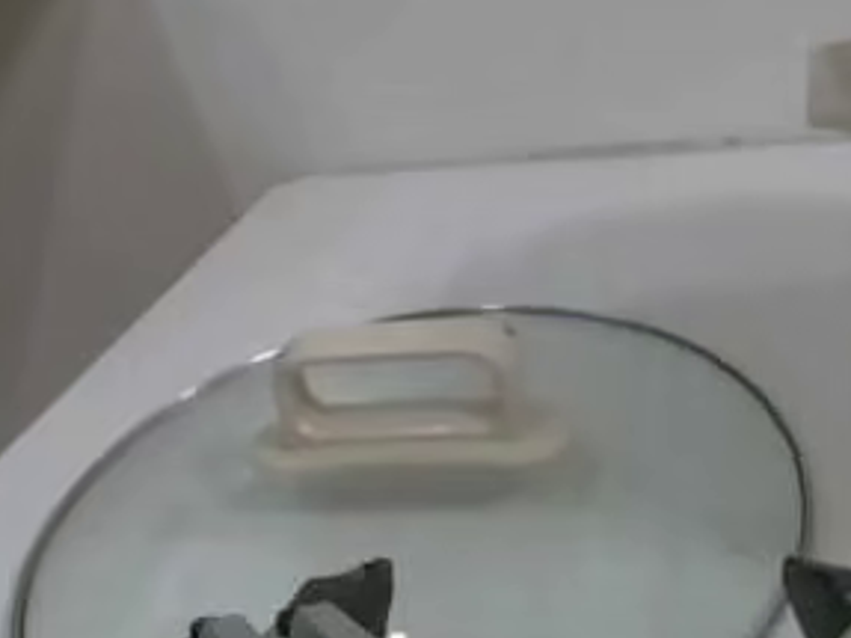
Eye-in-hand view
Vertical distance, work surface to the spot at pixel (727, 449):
0.0 cm.
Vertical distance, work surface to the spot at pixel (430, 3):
11.1 cm.
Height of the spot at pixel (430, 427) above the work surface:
3.5 cm.
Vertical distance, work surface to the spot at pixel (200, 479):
0.0 cm.
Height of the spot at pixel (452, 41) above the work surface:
8.6 cm.
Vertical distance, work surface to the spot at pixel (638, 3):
9.8 cm.
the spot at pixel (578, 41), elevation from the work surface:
7.8 cm.
